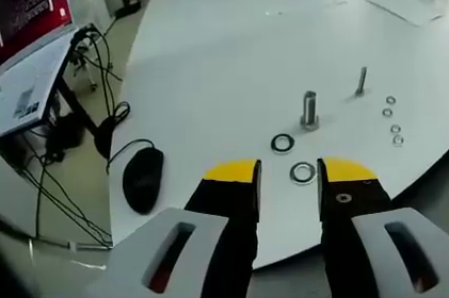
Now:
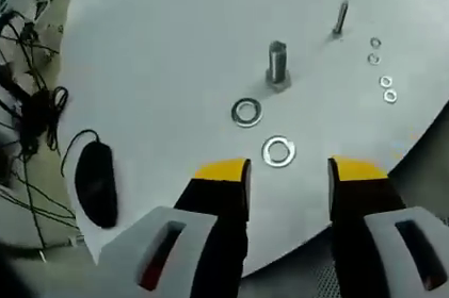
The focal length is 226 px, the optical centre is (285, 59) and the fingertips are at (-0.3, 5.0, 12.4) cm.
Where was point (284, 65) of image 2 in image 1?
[313, 108]
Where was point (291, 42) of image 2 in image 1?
[320, 94]
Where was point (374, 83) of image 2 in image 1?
[387, 130]
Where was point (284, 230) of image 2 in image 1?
[299, 233]
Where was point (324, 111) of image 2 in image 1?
[343, 148]
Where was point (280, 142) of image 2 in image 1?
[305, 167]
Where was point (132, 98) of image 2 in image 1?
[189, 122]
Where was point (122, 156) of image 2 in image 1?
[171, 163]
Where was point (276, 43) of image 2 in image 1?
[308, 92]
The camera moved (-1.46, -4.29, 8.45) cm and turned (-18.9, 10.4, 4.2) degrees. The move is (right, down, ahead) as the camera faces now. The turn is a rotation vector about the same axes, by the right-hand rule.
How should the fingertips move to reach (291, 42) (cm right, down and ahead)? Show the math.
In image 1: (320, 94)
Lens distortion: too large to triangulate
Depth by eye ≈ 31.8 cm
Right of the camera = (x - centre x) · depth / focal length = (291 - 285) · 31.8 / 226 = 0.8 cm
Down from the camera = (y - centre y) · depth / focal length = (42 - 59) · 31.8 / 226 = -2.4 cm
From the fingertips = (right, down, depth) - fingertips = (0.8, -2.4, 31.8) - (-0.3, 5.0, 12.4) = (1.1, -7.4, 19.4) cm
Is that point where the fingertips would close? no
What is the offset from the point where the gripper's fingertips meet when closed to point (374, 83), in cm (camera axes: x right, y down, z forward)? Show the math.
In image 1: (387, 130)
Lens distortion: too large to triangulate
Depth by eye ≈ 28.3 cm
Right of the camera ≈ 11.8 cm
Down from the camera ≈ 3.2 cm
From the fingertips = (right, down, depth) - fingertips = (11.8, 3.2, 28.3) - (-0.3, 5.0, 12.4) = (12.1, -1.8, 15.9) cm
Is that point where the fingertips would close? no
